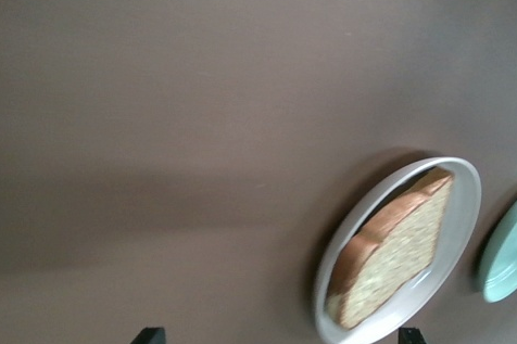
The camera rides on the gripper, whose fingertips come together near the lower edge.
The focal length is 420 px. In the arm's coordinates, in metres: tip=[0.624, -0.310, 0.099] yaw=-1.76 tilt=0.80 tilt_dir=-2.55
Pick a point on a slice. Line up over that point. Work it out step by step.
Slice: at (394, 245)
Where the gripper would land: (180, 206)
Offset right in the image ~ 0.141 m
Offset up in the image ~ -0.085 m
Image right, in the arm's axes = (cos(yaw), sin(yaw)) = (cos(-1.76), sin(-1.76)) = (-0.188, -0.982)
Image up, in the arm's axes = (-sin(yaw), cos(yaw)) = (0.982, -0.188)
Move = offset right * image right + offset up * image up = 0.141 * (-0.188, -0.982) + (-0.085) * (0.982, -0.188) = (-0.110, -0.122) m
Goal = tip + move = (0.624, -0.310) + (-0.110, -0.122) = (0.514, -0.432) m
Distance to move = sqrt((-0.110)**2 + (-0.122)**2) = 0.164 m
Lined up already (within 0.02 m)? 0.164 >= 0.02, so no
